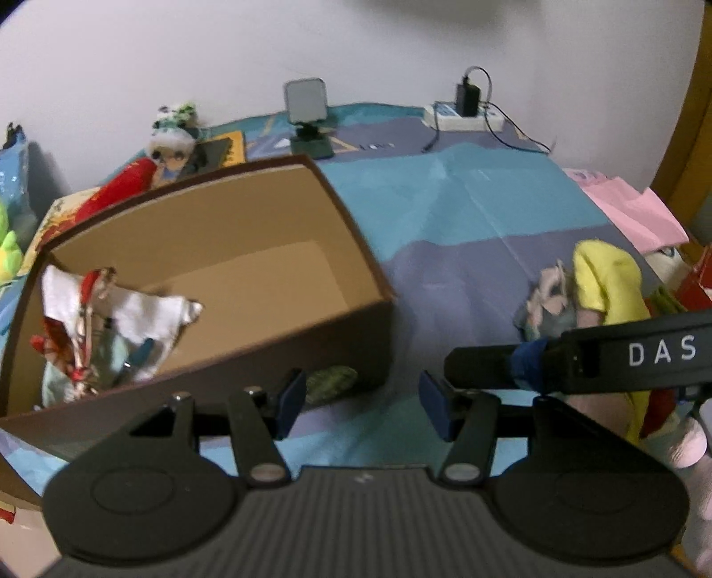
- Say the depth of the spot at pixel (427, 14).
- Estimated at 45 centimeters.
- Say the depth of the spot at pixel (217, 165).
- Estimated at 47 centimeters.
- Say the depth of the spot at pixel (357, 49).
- Estimated at 50 centimeters.
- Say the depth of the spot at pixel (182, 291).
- Estimated at 31 centimeters.
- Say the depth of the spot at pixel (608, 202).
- Estimated at 60 centimeters.
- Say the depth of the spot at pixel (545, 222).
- Estimated at 40 centimeters.
